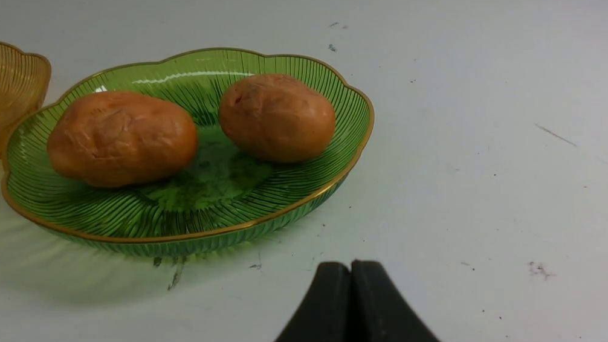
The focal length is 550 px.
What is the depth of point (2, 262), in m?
0.338
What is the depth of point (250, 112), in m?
0.370
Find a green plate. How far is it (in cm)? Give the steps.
Location: (187, 223)
Edges: (3, 195), (374, 118)
Span in the image = √((374 − 3)² + (195 − 118)²) = 379 px
Actual span ≈ 23.5 cm
Depth = focal length × actual span ÷ span in the image = 550 × 23.5 ÷ 379 = 34.1 cm
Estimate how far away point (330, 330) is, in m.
0.086
